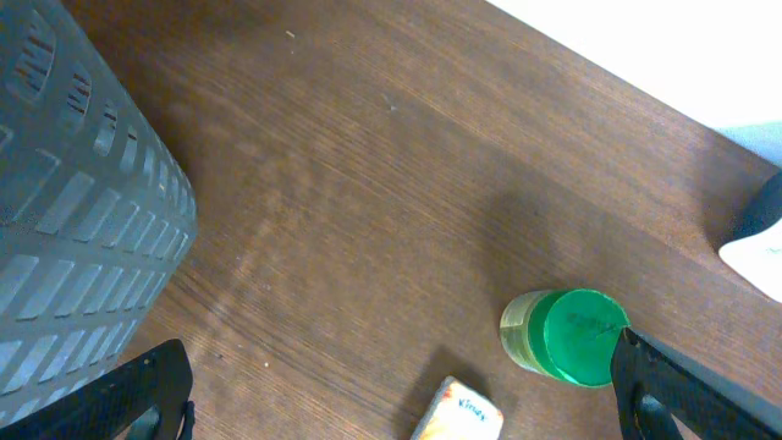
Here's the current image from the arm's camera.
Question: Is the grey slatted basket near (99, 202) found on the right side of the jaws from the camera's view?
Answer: no

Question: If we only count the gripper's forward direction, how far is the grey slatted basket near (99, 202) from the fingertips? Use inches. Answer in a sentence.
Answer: The approach depth from the fingertips to the grey slatted basket near (99, 202) is about 3.6 inches.

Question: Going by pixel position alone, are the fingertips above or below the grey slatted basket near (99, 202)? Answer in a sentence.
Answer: In the shot, the fingertips are below the grey slatted basket near (99, 202).

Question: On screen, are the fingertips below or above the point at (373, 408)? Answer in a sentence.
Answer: The fingertips appear above the point at (373, 408) in the picture.

